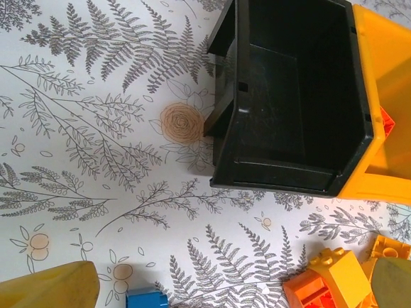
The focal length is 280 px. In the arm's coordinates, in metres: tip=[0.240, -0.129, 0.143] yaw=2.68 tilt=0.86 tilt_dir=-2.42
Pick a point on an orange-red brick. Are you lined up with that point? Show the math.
Orange-red brick: at (319, 305)
Where the gripper would land if lowered straight down: (163, 268)
Offset right in the image ≈ 0.124 m
Offset up in the image ≈ -0.030 m
Image right, in the arm's axes = (cos(yaw), sin(yaw)) = (cos(2.68), sin(2.68)) = (-0.895, 0.445)
Image up, in the arm's axes = (-sin(yaw), cos(yaw)) = (-0.445, -0.895)
Move = offset right × image right + offset up × image up = 0.124 × (-0.895, 0.445) + (-0.030) × (-0.445, -0.895) = (-0.098, 0.082) m
New position = tip + move = (0.240, -0.129) + (-0.098, 0.082) = (0.142, -0.047) m
Length of the move = √((-0.098)² + 0.082²) = 0.128 m
Lined up (within 0.02 m)? 0.128 ≥ 0.02, so no
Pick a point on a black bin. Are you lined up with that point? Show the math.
Black bin: at (355, 85)
Where the gripper would land if lowered straight down: (163, 268)
Offset right in the image ≈ 0.135 m
Offset up in the image ≈ 0.146 m
Image right, in the arm's axes = (cos(yaw), sin(yaw)) = (cos(2.68), sin(2.68)) = (-0.895, 0.445)
Image up, in the arm's axes = (-sin(yaw), cos(yaw)) = (-0.445, -0.895)
Move = offset right × image right + offset up × image up = 0.135 × (-0.895, 0.445) + 0.146 × (-0.445, -0.895) = (-0.186, -0.071) m
New position = tip + move = (0.240, -0.129) + (-0.186, -0.071) = (0.054, -0.200) m
Length of the move = √((-0.186)² + (-0.071)²) = 0.199 m
Lined up (within 0.02 m)? 0.199 ≥ 0.02, so no
